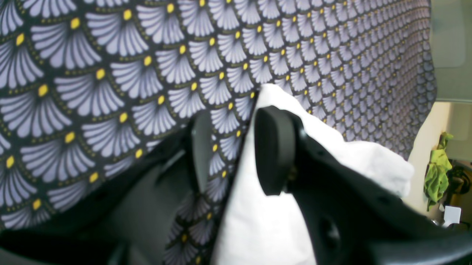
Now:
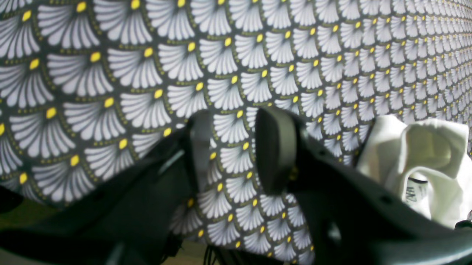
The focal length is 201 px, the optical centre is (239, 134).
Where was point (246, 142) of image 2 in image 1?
[9, 157]
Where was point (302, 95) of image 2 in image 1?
[114, 68]
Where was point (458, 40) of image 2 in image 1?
out of view
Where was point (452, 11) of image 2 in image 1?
out of view
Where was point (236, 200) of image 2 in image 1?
hidden
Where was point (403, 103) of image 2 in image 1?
[290, 66]
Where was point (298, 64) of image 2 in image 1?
[91, 20]
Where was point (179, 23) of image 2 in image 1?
out of view
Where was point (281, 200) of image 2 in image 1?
hidden
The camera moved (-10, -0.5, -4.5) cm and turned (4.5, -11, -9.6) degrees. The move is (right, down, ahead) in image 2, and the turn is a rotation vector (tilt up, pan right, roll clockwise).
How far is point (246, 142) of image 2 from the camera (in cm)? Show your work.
In image 1: (9, 157)
Lens distortion: too large to triangulate
Depth ≈ 16.3 cm
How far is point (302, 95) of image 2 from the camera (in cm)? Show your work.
In image 1: (114, 68)
Lens distortion: small
Without the rotation = (114, 68) rotated by (-4.5, 11, 9.6) degrees = (174, 75)
Disparity in x = 174 − 302 = -128 px
Pixels from centre = 174 − 239 = -65 px
Depth = (focal length × move right − pixels from centre × move ahead) / disparity = (201 × (-10) − (-65) × (-4.5)) / (-128) = (-2010 − 292.5) / (-128) = -2302.5 / (-128) = 18.0 cm
